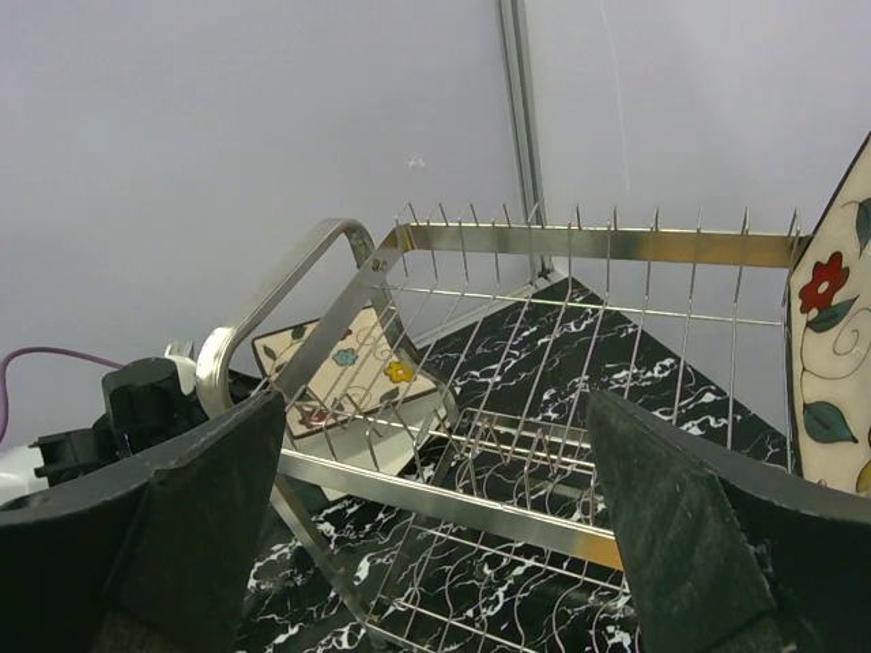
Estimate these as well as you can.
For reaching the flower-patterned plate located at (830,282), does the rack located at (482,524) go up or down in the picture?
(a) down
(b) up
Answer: b
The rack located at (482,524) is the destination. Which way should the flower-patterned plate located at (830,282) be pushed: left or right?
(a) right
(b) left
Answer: b
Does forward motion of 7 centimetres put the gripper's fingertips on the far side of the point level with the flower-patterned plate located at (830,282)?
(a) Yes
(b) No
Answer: b
